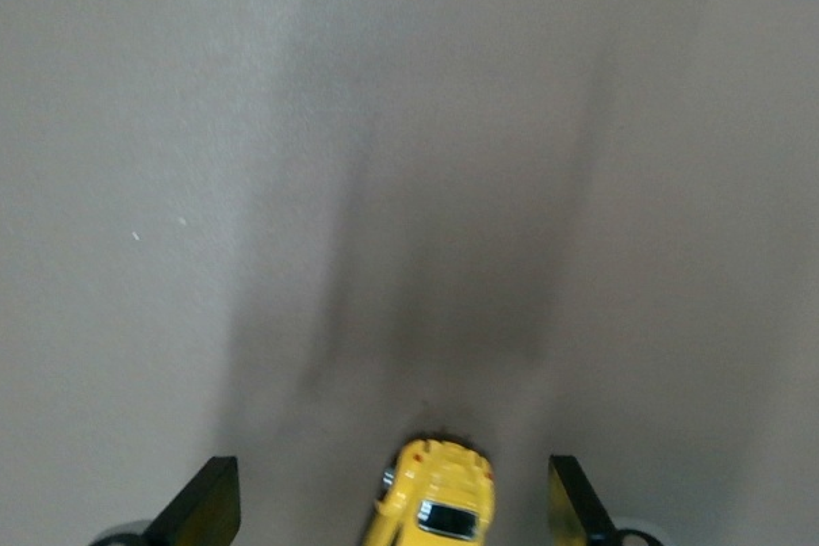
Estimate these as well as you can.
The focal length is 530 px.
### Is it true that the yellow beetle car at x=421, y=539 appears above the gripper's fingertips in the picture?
No.

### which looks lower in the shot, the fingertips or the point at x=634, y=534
The point at x=634, y=534 is lower in the shot.

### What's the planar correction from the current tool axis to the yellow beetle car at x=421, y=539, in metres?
0.008 m to the right and 0.047 m down should do it.

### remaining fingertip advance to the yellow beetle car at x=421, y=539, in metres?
It's 0.034 m.

